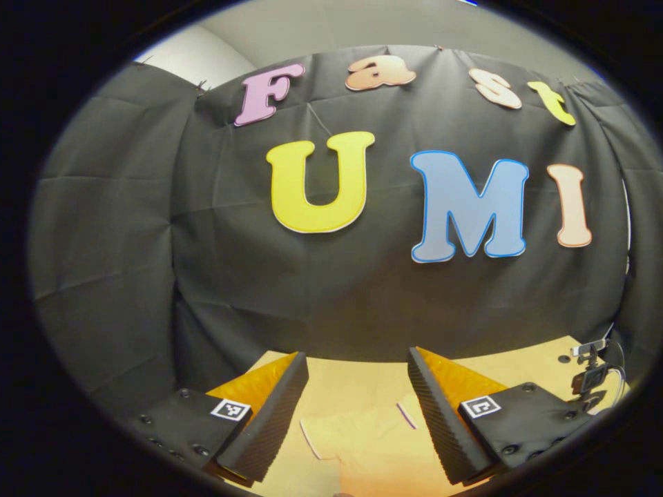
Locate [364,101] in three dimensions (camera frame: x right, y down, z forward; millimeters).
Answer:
(90, -551, 573)

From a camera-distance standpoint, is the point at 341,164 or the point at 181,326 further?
the point at 181,326

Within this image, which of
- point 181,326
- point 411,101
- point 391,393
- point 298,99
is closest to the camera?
point 391,393

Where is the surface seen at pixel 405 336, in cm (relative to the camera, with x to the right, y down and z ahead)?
(21.9, 30.6, 59.8)

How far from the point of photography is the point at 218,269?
2.450ft

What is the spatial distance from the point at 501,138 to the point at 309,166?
63.8 cm

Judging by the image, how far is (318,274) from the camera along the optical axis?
64.9 centimetres

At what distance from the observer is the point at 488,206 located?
0.51 meters

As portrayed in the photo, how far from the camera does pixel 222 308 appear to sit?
2.495 feet

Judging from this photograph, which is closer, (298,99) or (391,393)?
(391,393)

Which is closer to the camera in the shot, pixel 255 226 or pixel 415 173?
pixel 415 173

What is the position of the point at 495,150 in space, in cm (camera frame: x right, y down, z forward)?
(49.2, -35.4, 47.9)

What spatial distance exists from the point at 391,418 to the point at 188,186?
3.727ft

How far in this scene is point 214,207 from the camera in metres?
0.73

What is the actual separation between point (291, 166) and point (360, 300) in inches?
20.12

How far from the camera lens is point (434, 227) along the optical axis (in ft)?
1.82

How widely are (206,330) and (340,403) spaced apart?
26.90 inches

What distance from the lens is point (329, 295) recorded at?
0.65 meters

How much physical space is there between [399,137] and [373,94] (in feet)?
0.74

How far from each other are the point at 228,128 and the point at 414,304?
1003mm

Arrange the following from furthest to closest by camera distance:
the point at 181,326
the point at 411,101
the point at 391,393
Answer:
1. the point at 181,326
2. the point at 411,101
3. the point at 391,393

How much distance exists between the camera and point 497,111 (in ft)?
1.48

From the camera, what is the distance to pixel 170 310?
74.9 centimetres
